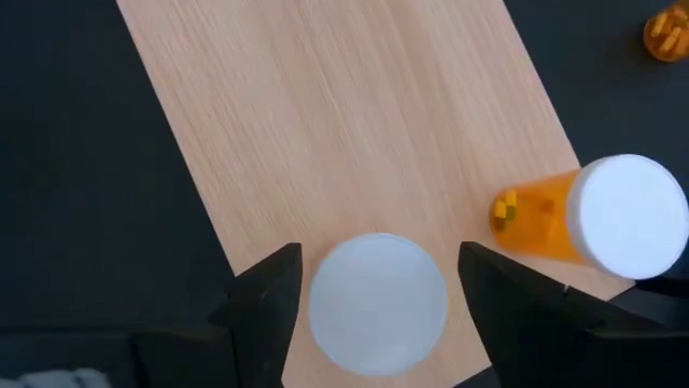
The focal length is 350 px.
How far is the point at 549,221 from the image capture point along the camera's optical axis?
0.14m

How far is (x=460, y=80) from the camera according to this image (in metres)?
0.19

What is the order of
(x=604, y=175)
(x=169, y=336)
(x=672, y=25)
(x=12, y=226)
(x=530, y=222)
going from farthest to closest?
(x=672, y=25) → (x=12, y=226) → (x=530, y=222) → (x=604, y=175) → (x=169, y=336)

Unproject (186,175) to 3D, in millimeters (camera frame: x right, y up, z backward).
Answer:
(-97, 12, -210)

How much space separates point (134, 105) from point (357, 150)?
138mm

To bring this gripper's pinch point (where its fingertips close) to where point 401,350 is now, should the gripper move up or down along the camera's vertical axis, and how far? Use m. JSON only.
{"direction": "down", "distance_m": 0.029}

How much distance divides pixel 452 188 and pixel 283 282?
127 millimetres

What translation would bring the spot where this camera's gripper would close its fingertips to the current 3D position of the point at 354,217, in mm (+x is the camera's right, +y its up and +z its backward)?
(-7, 8, -68)

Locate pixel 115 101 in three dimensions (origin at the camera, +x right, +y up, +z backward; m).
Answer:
(-0.136, 0.055, -0.203)

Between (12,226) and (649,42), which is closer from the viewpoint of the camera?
(12,226)

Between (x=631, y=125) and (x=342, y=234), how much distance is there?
23.9cm

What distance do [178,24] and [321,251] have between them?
0.14 m

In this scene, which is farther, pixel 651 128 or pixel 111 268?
pixel 651 128

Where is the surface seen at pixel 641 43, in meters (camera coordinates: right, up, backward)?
(0.225, 0.117, -0.264)

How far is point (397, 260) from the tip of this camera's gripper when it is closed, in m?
0.006

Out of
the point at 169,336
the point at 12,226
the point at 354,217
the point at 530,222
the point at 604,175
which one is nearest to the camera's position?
the point at 169,336

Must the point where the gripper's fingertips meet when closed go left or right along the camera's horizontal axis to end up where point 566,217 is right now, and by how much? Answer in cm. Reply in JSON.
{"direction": "right", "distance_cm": 7.1}

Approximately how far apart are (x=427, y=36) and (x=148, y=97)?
0.17 meters

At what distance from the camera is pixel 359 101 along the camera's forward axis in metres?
0.18

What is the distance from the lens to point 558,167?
194 mm

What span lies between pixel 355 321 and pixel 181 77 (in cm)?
14.6

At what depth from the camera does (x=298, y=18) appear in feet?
0.60

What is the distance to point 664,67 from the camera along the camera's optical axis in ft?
0.87

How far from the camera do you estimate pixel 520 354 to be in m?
0.07

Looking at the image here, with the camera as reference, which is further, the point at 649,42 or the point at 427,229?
the point at 649,42

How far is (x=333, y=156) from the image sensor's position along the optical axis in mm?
179

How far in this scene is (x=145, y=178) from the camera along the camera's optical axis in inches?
8.16
